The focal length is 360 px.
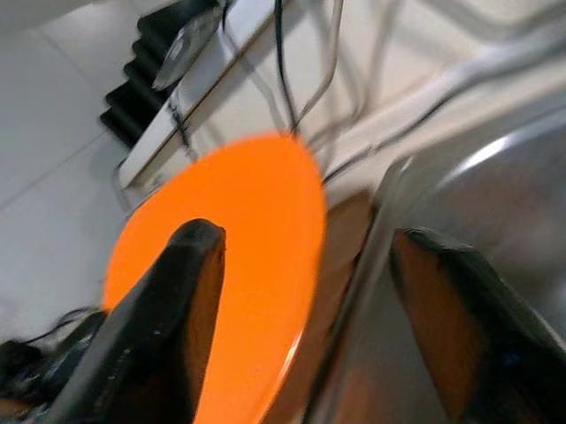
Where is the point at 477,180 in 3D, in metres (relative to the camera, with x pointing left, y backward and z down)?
(-0.162, -0.290, -0.020)

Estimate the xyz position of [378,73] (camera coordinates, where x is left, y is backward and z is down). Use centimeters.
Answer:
(-10.9, -39.3, -14.5)

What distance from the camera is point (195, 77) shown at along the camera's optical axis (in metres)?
0.500

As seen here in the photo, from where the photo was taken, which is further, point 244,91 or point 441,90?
point 244,91

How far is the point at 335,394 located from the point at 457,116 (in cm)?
27.4

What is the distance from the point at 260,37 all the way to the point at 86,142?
0.639m

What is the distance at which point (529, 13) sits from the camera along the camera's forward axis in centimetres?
30.1

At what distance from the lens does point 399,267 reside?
0.100 metres

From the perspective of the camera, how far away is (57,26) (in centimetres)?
90.8

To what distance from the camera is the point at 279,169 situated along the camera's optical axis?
0.243m

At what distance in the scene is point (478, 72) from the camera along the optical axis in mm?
340

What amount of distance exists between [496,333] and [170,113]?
57.9cm

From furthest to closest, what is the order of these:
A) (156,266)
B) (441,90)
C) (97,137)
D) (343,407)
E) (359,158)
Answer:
(97,137), (359,158), (441,90), (343,407), (156,266)

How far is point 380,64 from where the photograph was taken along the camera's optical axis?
38.4cm

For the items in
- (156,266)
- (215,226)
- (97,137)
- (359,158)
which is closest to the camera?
(156,266)

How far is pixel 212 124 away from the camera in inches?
22.49

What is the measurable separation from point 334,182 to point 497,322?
0.410m

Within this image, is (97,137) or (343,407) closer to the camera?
(343,407)

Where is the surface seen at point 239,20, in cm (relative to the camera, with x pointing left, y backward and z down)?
(4.6, -40.0, -20.7)

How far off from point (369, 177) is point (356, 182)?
0.73 inches

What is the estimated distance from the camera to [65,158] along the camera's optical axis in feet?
2.744

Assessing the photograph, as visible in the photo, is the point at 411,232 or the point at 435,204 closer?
the point at 411,232

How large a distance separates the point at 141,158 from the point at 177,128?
213 millimetres
